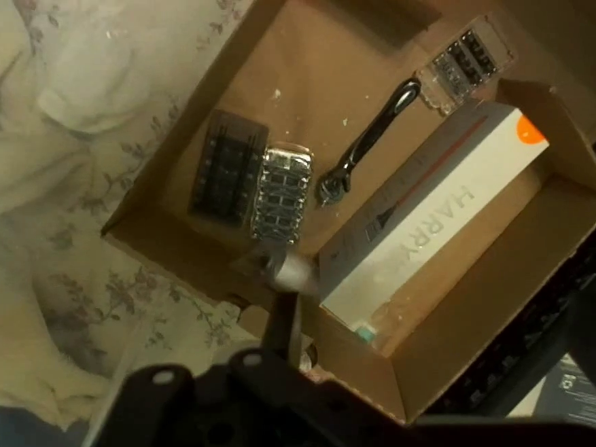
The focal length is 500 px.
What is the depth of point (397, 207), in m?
0.368
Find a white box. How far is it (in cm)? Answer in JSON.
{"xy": [425, 231], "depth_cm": 34.7}
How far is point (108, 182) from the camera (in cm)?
43.8
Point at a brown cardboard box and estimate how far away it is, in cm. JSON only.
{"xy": [470, 318], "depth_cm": 43.4}
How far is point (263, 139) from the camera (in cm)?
41.2
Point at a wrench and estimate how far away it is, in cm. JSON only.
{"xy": [374, 135], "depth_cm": 42.4}
